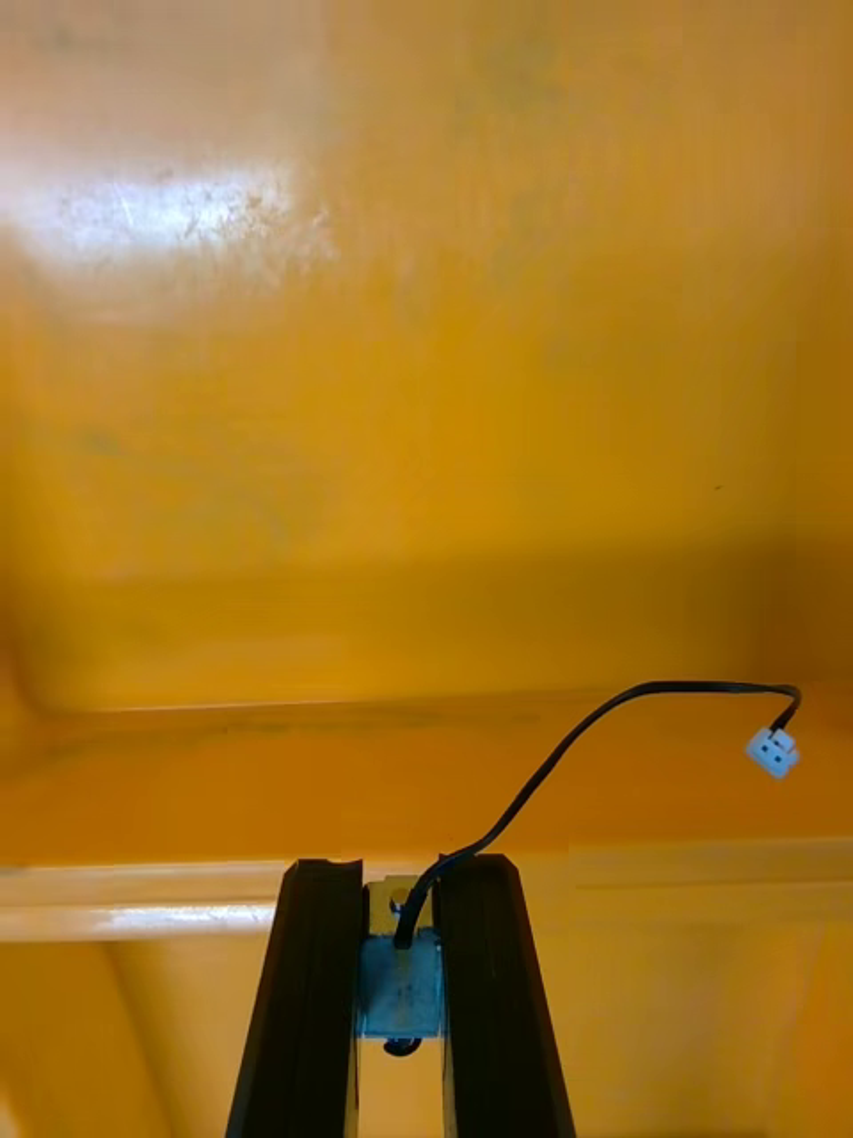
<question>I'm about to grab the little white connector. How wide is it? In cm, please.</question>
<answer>1.4</answer>
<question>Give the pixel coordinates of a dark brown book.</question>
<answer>no dark brown book visible</answer>
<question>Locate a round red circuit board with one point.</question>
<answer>not in the image</answer>
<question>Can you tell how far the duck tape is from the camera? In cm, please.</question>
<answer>not found</answer>
